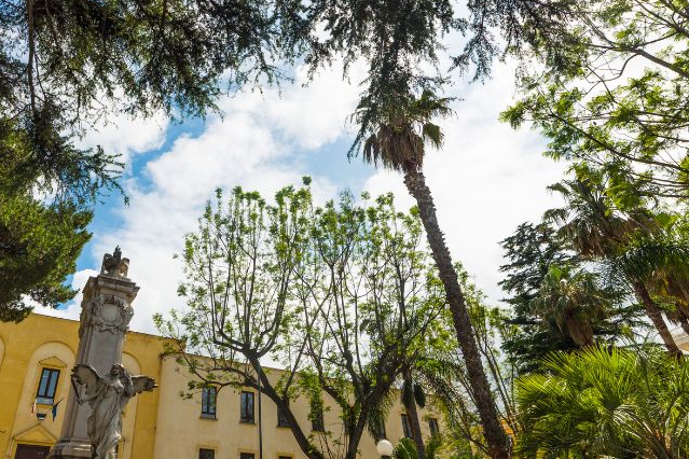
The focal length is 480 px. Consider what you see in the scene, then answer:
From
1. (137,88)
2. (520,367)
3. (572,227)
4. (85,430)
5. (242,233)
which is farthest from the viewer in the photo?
(520,367)

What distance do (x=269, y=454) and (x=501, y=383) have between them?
12.8 metres

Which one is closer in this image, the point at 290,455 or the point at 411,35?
the point at 411,35

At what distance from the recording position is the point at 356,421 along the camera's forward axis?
1777 centimetres

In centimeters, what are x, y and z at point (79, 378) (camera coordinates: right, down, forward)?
(-662, 368, 1090)

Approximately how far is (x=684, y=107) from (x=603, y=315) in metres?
14.1

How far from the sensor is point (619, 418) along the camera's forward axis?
371 inches

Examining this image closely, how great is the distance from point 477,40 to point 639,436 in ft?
24.3

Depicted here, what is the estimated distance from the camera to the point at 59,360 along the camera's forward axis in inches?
897

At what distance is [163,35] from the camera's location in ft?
16.8

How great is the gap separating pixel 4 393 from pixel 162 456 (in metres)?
8.37

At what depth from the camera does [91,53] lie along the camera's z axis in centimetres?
529

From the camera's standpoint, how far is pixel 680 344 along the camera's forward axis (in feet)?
121

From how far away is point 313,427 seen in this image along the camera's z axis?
27.6m

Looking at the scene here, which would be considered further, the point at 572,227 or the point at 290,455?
the point at 290,455

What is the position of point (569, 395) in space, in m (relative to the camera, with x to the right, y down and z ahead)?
(4.06, 3.16, 10.41)

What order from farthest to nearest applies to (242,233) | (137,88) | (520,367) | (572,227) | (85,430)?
(520,367) > (572,227) > (242,233) > (85,430) > (137,88)

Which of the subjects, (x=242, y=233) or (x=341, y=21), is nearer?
(x=341, y=21)

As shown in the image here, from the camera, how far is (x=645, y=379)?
32.5ft

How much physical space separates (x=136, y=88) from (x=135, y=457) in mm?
23484

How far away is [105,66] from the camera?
17.6ft

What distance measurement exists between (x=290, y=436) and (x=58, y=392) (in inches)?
512

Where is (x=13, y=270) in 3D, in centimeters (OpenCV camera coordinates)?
(-985, 124, 1259)
